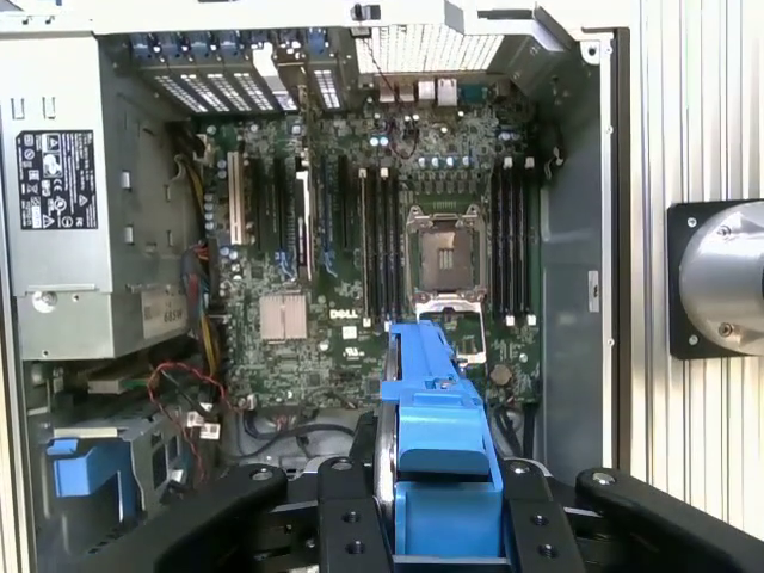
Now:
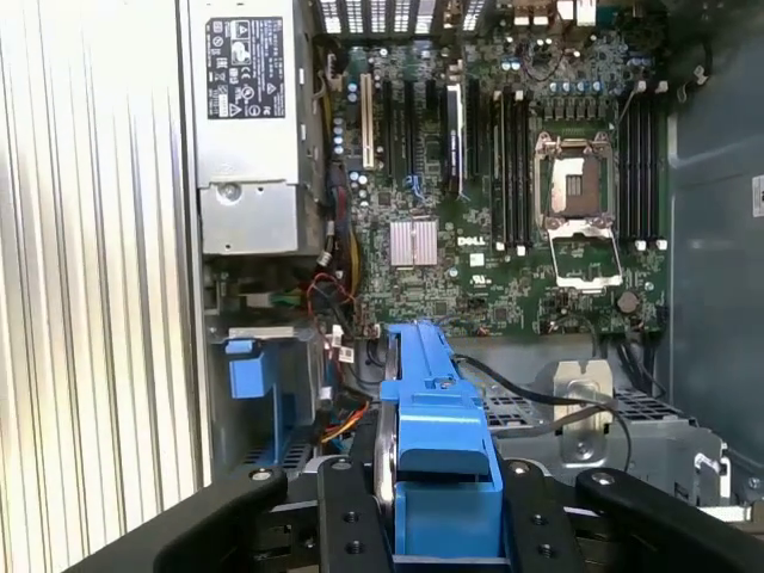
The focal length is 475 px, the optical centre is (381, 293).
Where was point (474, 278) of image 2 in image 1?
[347, 351]
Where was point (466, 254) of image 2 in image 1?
[338, 327]
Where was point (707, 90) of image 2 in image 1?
[565, 170]
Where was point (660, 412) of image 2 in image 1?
hidden
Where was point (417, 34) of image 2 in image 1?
[286, 110]
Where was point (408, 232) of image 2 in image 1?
[278, 306]
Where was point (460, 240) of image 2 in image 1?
[332, 313]
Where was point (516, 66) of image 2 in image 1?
[384, 141]
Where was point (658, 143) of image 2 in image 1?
[530, 216]
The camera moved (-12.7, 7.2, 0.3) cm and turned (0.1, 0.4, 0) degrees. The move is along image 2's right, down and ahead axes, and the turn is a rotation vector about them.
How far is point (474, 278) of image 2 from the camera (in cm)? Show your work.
Match in image 1: (347, 351)
Lens distortion: small
Without the rotation = (347, 351) rotated by (-0.1, -0.4, 0) degrees = (344, 352)
Parallax in x = 344 - 474 = -130 px
Pixels from centre = 344 - 381 = -37 px
Depth = (focal length * move right - pixels from centre * move ahead) / parallax = (475 * (-12.7) - (-37) * 0.3) / (-130) = (-6032.5 - (-11.1)) / (-130) = -6021.4 / (-130) = 46.3 cm
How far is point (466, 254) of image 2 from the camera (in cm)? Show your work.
Match in image 1: (338, 327)
Lens distortion: small
Without the rotation = (338, 327) rotated by (-0.1, -0.4, 0) degrees = (335, 328)
Parallax in x = 335 - 466 = -131 px
Pixels from centre = 335 - 381 = -46 px
Depth = (focal length * move right - pixels from centre * move ahead) / parallax = (475 * (-12.7) - (-46) * 0.3) / (-131) = (-6032.5 - (-13.8)) / (-131) = -6018.7 / (-131) = 45.9 cm
